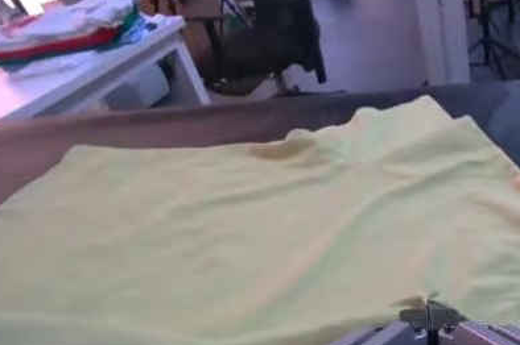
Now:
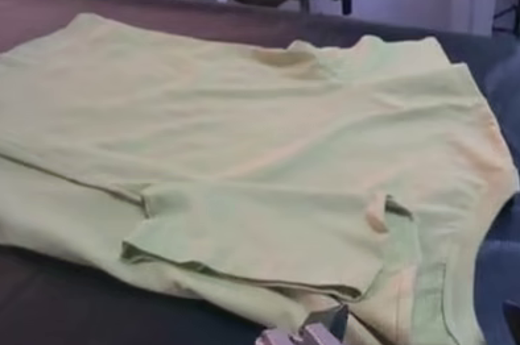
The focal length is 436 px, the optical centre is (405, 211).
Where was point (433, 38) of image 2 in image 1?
[427, 96]
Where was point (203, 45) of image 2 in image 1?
[199, 152]
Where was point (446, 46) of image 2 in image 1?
[443, 102]
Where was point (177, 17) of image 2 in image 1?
[167, 129]
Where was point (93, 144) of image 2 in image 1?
[105, 284]
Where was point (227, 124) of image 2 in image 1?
[241, 232]
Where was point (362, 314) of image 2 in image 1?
out of view
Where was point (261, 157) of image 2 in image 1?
[285, 261]
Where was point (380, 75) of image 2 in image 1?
[385, 146]
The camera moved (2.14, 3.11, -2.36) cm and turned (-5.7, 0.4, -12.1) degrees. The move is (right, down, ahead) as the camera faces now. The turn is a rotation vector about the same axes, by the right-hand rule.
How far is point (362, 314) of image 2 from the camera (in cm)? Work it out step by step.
Same point in image 1: out of view, so can't triangulate
Depth by eye ≈ 26.5 cm
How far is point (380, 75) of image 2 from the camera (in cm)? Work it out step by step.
Same point in image 1: (385, 146)
Lens distortion: small
Without the rotation = (385, 146) rotated by (5.7, -0.4, 12.1) degrees = (401, 98)
Disparity in y = 98 - 75 = 23 px
Pixels from centre = 98 - 211 = -113 px
Depth = (focal length * move down - pixels from centre * move ahead) / disparity = (436 * 3.11 - (-113) * (-2.36)) / 23 = (1355.96 - 266.68) / 23 = 1089.28 / 23 = 47.4 cm
